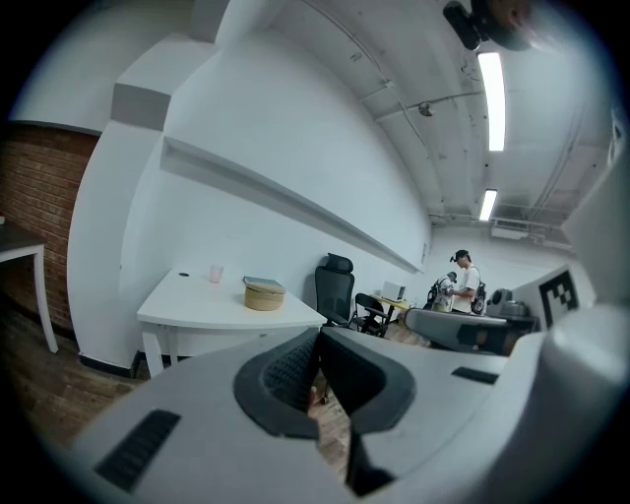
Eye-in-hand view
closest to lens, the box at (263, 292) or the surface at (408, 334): The box at (263, 292)
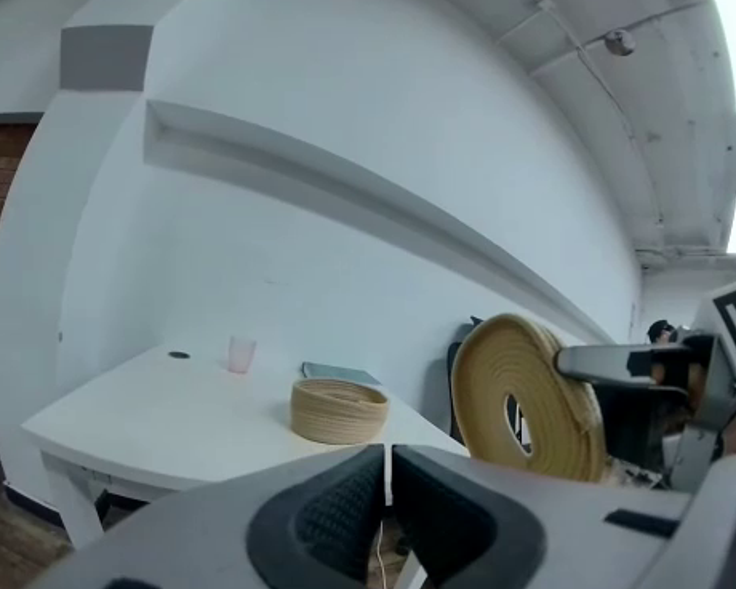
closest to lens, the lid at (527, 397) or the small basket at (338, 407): The lid
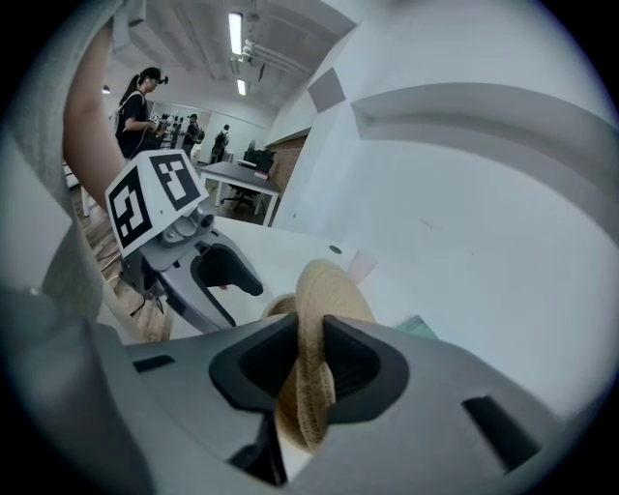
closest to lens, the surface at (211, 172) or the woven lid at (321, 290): The woven lid at (321, 290)
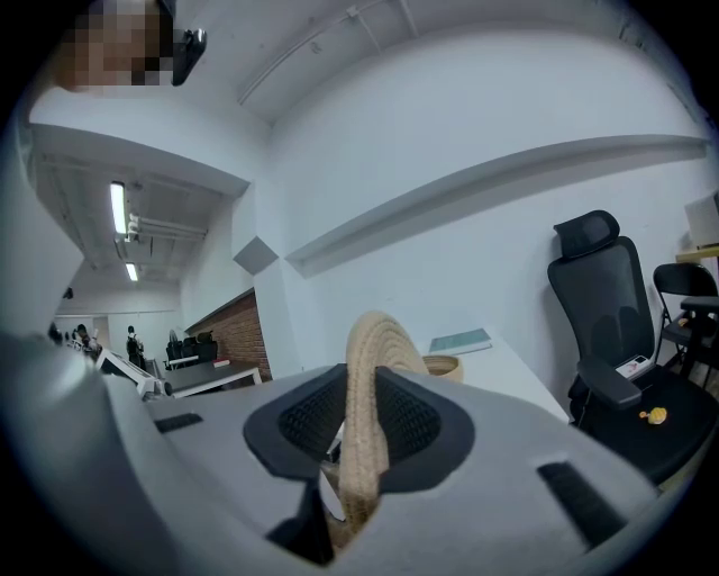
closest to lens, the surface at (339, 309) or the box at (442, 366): The box at (442, 366)
